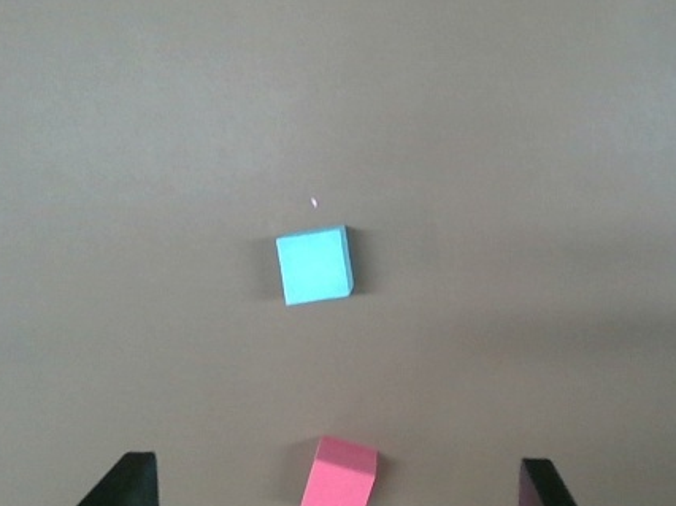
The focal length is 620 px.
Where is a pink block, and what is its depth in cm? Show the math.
Pixel: (343, 473)
Endpoints: (309, 474), (370, 492)
Size in the image = sqrt((370 - 309)^2 + (492 - 474)^2) = 64 px
Real size: about 6.1 cm
Distance from the camera = focal length * real size / size in the image = 620 * 6.1 / 64 = 59.1 cm
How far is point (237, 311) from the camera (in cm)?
62.8
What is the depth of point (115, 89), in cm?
60.0
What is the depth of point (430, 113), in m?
0.599
